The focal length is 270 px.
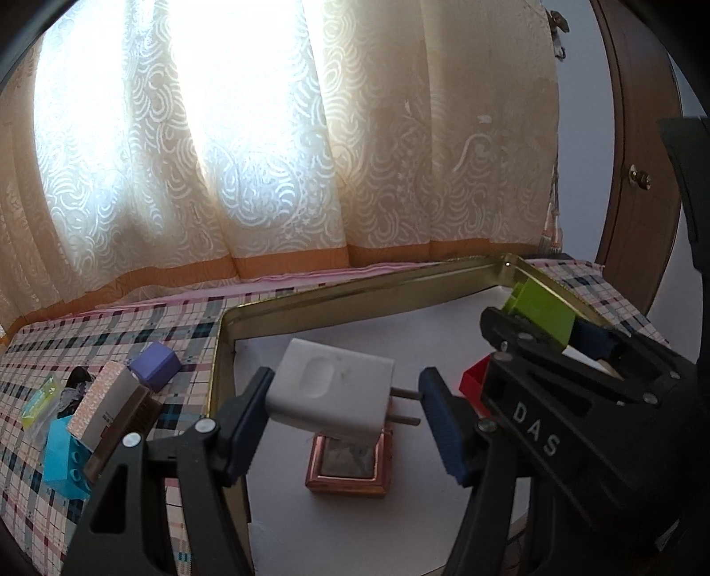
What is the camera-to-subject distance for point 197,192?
25.1cm

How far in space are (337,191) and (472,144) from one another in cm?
17.1

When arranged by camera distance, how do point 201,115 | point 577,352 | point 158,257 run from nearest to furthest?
point 577,352 < point 201,115 < point 158,257

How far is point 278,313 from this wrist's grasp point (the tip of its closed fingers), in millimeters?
99

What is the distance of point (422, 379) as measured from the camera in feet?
0.35

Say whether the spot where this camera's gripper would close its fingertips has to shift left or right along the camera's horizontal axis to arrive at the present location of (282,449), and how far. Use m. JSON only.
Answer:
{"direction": "left", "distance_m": 0.039}

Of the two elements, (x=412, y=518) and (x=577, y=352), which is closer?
(x=412, y=518)

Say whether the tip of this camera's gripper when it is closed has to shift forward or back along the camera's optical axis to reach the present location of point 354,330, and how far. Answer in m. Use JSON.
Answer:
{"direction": "forward", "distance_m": 0.100}

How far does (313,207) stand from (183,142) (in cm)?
16.7

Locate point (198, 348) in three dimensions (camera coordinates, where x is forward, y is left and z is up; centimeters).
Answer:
(23.4, 14.4, -4.4)

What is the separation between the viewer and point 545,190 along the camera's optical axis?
296mm

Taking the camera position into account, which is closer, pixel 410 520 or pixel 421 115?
pixel 410 520

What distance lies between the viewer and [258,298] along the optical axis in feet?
0.96

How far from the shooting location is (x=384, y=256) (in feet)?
1.10

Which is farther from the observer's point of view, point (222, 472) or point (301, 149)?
point (301, 149)

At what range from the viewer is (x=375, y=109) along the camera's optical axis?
0.23m

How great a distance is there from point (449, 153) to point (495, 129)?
72 millimetres

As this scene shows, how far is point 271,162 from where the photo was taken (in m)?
0.24

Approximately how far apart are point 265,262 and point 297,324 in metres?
0.14

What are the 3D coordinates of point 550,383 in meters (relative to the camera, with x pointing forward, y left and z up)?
(0.062, -0.061, -0.024)

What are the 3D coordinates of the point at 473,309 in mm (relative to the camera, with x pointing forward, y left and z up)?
(245, -123, -6)

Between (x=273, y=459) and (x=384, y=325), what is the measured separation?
0.474ft

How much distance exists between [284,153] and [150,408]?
0.26 metres

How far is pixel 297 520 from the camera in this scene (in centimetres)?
10.8

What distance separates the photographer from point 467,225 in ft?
1.06

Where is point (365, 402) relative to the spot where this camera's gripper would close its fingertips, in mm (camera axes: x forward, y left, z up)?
(-33, -7, -3)

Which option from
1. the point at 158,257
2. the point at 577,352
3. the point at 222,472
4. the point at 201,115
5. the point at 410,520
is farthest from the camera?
the point at 158,257
